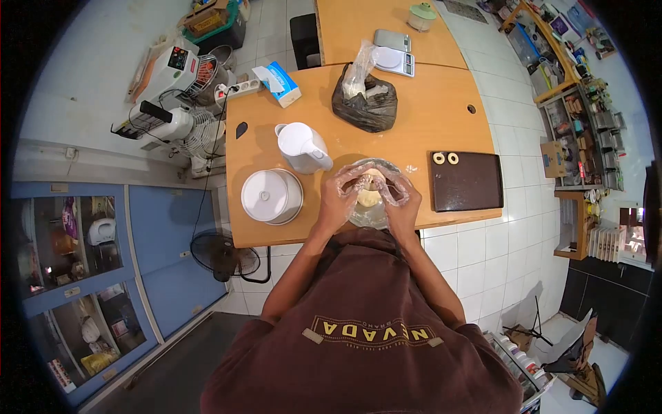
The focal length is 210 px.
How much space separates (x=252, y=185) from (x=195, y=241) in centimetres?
86.3

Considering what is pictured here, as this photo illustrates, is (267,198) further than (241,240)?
No

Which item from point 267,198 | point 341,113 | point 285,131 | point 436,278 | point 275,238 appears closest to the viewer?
point 436,278

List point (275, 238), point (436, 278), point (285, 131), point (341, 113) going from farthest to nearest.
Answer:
point (275, 238) → point (341, 113) → point (285, 131) → point (436, 278)

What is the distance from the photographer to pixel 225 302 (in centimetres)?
149.4

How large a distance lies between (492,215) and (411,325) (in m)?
0.78

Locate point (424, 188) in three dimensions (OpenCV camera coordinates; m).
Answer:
(0.345, -0.102, 0.762)

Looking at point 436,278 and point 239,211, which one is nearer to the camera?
point 436,278

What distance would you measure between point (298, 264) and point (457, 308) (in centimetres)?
35.1

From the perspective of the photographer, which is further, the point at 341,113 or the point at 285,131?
the point at 341,113

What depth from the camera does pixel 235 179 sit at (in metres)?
0.79

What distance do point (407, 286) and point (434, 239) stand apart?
4.240ft

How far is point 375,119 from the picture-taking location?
69.0 centimetres

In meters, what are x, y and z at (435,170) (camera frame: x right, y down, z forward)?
(0.390, -0.174, 0.754)

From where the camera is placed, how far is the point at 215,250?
4.020ft

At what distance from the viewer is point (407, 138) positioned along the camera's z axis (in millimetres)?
759

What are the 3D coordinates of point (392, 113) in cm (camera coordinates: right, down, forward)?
(20.5, -36.2, 67.8)

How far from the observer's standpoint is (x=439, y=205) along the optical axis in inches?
29.74

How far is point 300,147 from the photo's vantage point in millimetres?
570

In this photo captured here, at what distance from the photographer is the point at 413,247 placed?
1.274ft

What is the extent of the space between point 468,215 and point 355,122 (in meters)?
0.59

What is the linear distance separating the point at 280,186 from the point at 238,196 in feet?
0.83

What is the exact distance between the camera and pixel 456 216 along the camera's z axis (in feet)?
2.45
